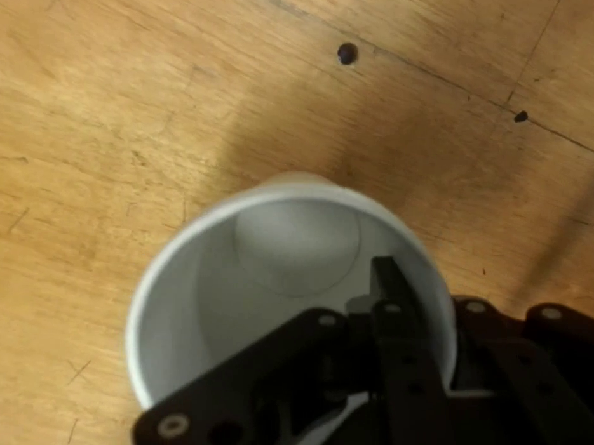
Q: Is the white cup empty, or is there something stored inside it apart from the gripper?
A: Empty
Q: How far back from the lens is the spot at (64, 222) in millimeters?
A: 229 millimetres
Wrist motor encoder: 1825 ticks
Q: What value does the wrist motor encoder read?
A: The wrist motor encoder reads 1825 ticks.
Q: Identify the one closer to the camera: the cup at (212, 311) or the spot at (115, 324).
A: the cup at (212, 311)
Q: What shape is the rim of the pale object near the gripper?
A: Round, like a circle
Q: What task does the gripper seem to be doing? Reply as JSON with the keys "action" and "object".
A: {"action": "grasp", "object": "white cup"}
